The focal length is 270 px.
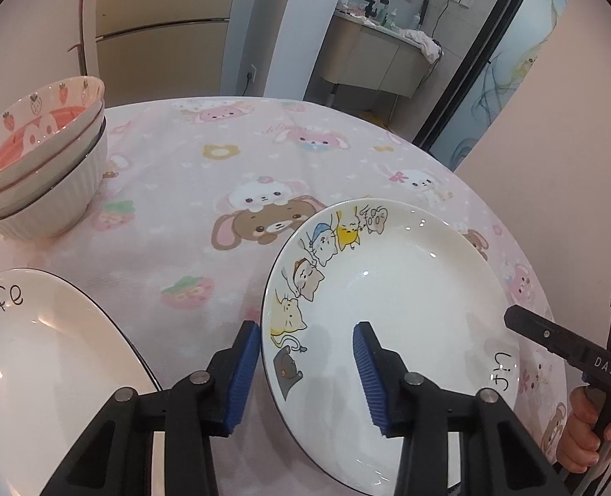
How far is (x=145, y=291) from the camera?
0.137 m

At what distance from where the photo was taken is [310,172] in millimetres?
239

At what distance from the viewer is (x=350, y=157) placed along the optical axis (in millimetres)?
274

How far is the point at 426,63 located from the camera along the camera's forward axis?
1.287 metres

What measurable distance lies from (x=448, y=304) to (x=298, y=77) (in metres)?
1.344

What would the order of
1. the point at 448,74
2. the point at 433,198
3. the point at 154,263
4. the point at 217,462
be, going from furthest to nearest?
1. the point at 448,74
2. the point at 433,198
3. the point at 154,263
4. the point at 217,462

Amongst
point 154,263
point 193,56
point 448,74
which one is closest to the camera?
point 154,263

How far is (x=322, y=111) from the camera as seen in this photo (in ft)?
1.056

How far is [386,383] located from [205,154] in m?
0.224

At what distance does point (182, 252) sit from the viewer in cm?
15.9

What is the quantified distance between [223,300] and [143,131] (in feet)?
0.659

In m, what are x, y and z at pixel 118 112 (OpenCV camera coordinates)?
(-0.222, -0.166, 0.227)

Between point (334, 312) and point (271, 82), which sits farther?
point (271, 82)

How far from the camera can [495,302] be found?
0.179 metres

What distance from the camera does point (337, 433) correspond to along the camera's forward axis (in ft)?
0.378

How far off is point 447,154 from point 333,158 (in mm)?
1886

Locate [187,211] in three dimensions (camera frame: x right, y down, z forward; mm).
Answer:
(-85, -27, 178)

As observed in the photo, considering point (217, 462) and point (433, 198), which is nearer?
point (217, 462)

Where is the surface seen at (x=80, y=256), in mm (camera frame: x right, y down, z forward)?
(-148, 4, 127)

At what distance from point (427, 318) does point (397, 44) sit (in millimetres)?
1591

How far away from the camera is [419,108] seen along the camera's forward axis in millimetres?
1683

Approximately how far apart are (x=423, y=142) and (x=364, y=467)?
84.76 inches
